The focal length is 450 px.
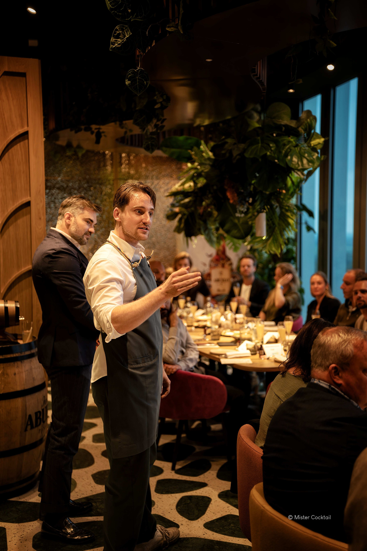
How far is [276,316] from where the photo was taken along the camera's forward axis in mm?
5203

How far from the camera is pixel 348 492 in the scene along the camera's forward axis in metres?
1.30

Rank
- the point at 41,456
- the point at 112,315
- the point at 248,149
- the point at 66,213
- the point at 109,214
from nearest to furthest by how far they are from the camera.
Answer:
1. the point at 112,315
2. the point at 66,213
3. the point at 41,456
4. the point at 248,149
5. the point at 109,214

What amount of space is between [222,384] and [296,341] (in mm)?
1190

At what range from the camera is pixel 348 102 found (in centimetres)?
623

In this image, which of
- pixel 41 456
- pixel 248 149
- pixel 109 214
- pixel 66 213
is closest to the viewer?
pixel 66 213

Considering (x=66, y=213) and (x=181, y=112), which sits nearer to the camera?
(x=66, y=213)

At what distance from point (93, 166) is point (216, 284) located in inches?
96.5

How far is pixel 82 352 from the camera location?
252 cm

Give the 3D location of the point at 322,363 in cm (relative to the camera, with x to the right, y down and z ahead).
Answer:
(48, 30, 154)

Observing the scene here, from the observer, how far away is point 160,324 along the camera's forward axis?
6.84ft

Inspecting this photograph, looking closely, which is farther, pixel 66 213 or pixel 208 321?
pixel 208 321

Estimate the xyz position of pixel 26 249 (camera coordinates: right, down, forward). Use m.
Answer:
(-1.30, -0.22, 3.75)

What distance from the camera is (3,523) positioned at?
2.60 m

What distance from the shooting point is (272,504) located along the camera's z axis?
1437mm

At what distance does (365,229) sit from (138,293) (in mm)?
4767

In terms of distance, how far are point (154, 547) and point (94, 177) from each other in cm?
517

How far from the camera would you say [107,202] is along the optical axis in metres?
6.58

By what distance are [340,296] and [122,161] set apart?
387 cm

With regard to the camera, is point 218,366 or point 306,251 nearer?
point 218,366

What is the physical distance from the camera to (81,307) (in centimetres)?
246

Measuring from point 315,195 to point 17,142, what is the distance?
484 centimetres

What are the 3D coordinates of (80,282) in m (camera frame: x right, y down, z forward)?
(-0.58, 0.04, 2.53)
